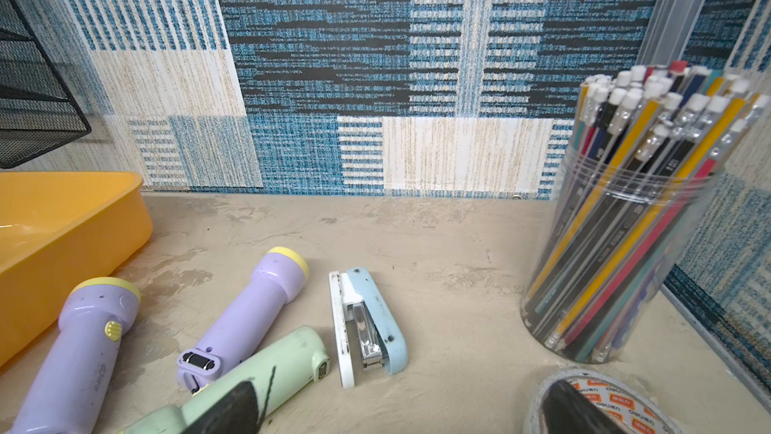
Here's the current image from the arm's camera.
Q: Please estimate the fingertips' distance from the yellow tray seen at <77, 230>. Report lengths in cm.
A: Close to 35.7 cm.
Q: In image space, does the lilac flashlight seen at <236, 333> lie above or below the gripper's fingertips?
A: The lilac flashlight seen at <236, 333> appears above the gripper's fingertips in the camera image.
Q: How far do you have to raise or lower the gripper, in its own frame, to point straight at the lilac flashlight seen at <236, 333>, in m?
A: The gripper should go 0.079 m down.
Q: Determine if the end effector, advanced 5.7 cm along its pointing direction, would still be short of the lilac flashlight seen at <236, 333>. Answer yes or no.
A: yes
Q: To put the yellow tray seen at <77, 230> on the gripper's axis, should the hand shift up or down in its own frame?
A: Move the gripper down.
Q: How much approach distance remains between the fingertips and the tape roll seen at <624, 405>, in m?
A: It's 0.069 m.
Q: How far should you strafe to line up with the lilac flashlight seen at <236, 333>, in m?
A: I'd say 0.130 m left.
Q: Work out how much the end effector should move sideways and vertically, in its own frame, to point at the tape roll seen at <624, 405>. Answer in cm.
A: It's 14.7 cm right and 9.8 cm down in the gripper's frame.
